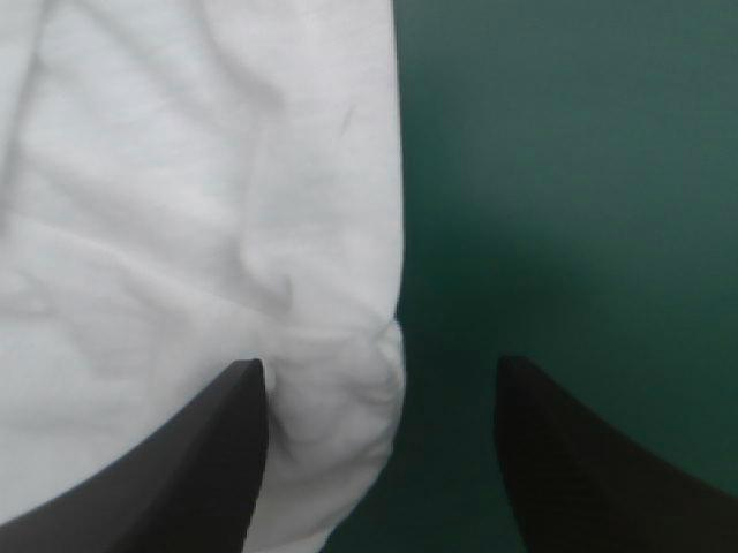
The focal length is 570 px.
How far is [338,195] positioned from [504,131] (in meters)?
0.041

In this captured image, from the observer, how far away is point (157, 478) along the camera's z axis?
0.252 ft

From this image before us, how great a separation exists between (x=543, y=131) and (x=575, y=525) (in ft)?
0.277

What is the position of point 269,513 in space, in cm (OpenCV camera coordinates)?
(-2.4, 6.5, 14.1)

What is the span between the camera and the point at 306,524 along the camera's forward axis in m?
0.143

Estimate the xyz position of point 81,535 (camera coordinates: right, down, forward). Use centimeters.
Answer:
(-3.1, 3.1, 6.3)

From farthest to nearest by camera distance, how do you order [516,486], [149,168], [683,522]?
[149,168] > [516,486] > [683,522]

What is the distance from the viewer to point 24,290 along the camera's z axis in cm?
14.3

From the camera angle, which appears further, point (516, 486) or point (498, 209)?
point (498, 209)

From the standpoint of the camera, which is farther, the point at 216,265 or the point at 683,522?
the point at 216,265

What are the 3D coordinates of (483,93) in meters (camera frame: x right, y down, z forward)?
(0.026, -0.036, 0.130)

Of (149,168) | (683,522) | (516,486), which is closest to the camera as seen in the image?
(683,522)

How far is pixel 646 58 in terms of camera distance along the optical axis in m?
0.127

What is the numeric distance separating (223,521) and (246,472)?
0.041 feet

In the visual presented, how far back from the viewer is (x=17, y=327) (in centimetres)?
14.5

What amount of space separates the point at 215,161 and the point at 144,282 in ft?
0.116

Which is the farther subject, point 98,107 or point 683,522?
point 98,107

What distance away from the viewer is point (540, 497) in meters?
0.095

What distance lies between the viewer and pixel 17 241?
5.53 inches

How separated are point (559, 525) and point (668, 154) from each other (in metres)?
0.087

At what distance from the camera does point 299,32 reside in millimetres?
126

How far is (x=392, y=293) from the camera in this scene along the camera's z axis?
12.9cm

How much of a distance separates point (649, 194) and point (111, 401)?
0.467 ft
